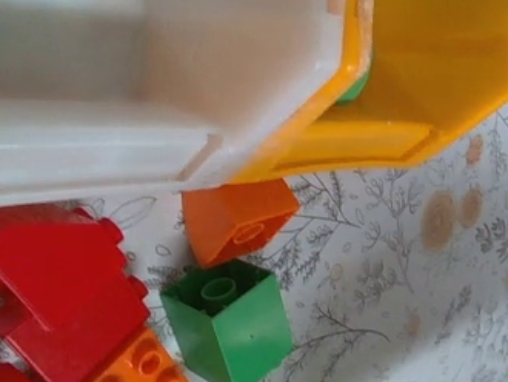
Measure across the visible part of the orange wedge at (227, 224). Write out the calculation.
Actual size ≈ 4.1 cm
Edges: (187, 231), (296, 213)
Size in pixels = √((296 − 187)² + (231 − 213)²) = 110 px
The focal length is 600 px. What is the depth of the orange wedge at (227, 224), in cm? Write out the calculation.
Depth = focal length × actual size / size in pixels = 600 × 4.1 / 110 = 22.4 cm
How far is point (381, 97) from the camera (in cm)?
28.0
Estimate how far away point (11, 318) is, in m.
0.176
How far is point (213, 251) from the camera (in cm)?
21.8
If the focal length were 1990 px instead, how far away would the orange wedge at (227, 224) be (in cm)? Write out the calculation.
Depth = focal length × actual size / size in pixels = 1990 × 4.1 / 110 = 74.2 cm
